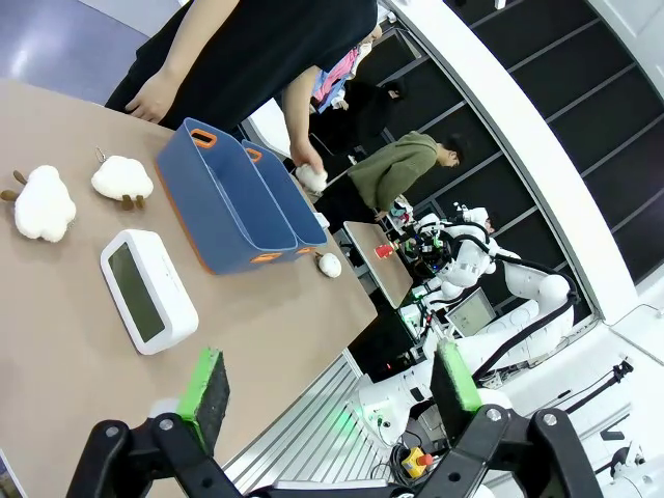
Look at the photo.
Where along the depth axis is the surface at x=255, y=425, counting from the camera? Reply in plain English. 46.5 cm, roughly.
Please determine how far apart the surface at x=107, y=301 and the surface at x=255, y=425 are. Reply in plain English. Just about 25.2 cm.
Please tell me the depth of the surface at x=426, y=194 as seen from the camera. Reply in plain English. 377.2 cm, roughly.
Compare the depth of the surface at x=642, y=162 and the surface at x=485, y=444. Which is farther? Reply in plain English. The surface at x=642, y=162 is the farther one.
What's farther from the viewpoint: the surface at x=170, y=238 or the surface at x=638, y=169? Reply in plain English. Probably the surface at x=638, y=169.
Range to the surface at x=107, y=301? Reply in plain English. Around 37.2 cm.
